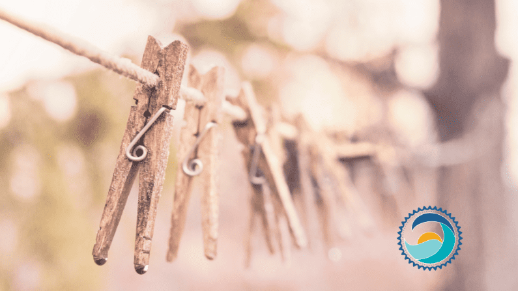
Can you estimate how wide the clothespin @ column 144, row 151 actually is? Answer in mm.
15 mm
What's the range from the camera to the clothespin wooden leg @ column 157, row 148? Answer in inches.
5 in
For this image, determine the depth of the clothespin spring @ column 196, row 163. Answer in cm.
16 cm
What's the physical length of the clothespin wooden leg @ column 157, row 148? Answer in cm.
8 cm
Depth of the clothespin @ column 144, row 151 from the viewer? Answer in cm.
12 cm
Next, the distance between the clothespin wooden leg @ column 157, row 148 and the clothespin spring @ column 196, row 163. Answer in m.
0.04 m
